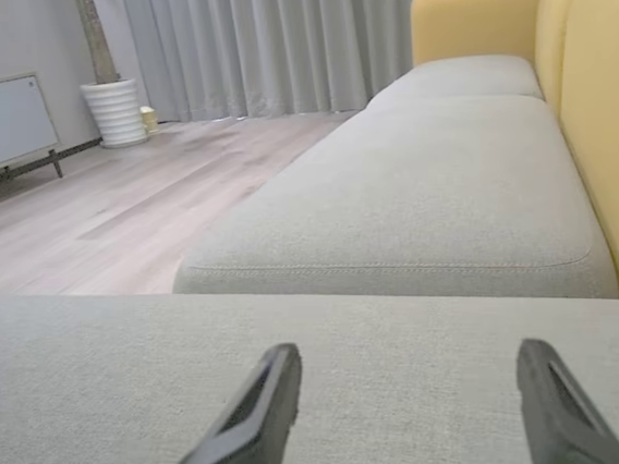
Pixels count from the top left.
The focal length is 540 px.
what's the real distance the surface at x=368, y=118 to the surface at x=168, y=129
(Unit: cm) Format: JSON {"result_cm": 311}
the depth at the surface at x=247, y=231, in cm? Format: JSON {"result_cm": 74}
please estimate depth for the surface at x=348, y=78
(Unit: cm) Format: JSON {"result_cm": 392}
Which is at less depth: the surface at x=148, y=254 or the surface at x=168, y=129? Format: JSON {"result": "surface at x=148, y=254"}
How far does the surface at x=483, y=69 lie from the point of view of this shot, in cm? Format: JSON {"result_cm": 214}
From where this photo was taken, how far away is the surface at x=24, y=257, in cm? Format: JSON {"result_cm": 192}
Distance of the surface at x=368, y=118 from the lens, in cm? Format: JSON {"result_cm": 135}
